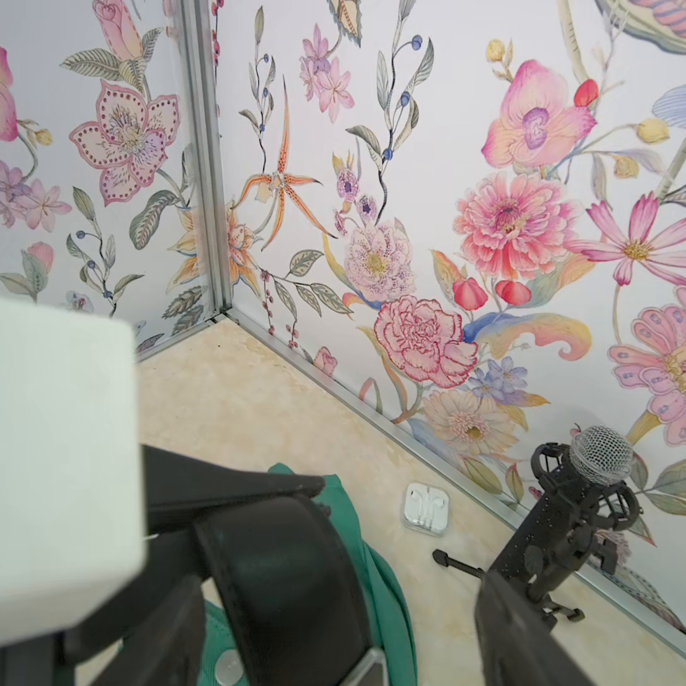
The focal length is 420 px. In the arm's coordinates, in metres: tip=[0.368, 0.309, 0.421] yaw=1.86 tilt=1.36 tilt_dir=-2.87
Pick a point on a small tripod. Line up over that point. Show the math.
Small tripod: pixel (561, 545)
Spot straight below the gripper: (331, 650)
Offset right in the image ~ 0.211 m
Offset up in the image ~ 0.151 m
Image right, in the arm's axes = (cos(yaw), sin(yaw)) = (cos(1.86), sin(1.86)) = (-0.285, 0.958)
Image up, in the arm's axes = (-sin(yaw), cos(yaw)) = (-0.958, -0.285)
Move = offset right * image right + offset up * image up = 0.211 * (-0.285, 0.958) + 0.151 * (-0.958, -0.285) = (-0.205, 0.159) m
New position = tip + move = (0.368, 0.309) + (-0.205, 0.159) = (0.163, 0.468) m
Length of the move = sqrt((-0.205)**2 + 0.159**2) = 0.259 m
Lined up before the move (within 0.02 m)? 0.259 >= 0.02, so no
